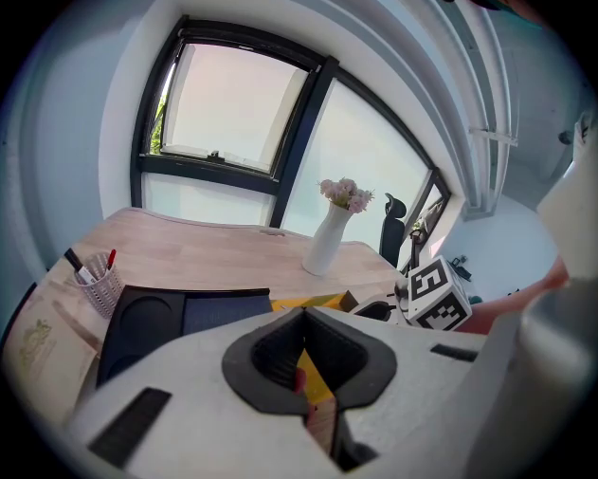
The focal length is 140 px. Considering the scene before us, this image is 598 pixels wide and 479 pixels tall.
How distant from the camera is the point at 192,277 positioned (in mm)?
298

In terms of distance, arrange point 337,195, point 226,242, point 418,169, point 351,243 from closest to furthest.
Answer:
point 337,195
point 226,242
point 351,243
point 418,169

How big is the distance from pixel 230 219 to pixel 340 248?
0.74m

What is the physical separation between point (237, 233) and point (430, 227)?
284.8cm

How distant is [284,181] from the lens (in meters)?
0.83

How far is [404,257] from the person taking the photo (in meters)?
1.97

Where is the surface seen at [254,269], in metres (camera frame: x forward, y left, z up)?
(0.404, 0.130, -0.089)

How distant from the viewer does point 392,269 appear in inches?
28.91

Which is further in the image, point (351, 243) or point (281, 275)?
point (351, 243)

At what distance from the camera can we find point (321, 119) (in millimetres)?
793

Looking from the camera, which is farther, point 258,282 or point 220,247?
point 220,247

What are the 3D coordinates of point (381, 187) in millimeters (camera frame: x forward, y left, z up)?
(1214, -790, 502)

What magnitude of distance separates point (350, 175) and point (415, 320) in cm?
116.0

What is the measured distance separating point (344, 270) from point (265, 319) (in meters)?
0.53

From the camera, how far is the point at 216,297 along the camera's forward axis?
0.22 m

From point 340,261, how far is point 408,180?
1.44 meters

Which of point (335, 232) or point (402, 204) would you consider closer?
point (335, 232)

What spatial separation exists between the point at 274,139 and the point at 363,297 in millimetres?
1052

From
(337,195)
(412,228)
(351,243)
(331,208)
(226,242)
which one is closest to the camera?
(337,195)

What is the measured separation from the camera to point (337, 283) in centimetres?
47.8

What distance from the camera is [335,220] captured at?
0.41 meters

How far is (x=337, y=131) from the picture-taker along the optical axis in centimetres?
86.1

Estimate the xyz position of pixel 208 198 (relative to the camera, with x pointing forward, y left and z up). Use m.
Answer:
(0.802, 0.575, 0.257)
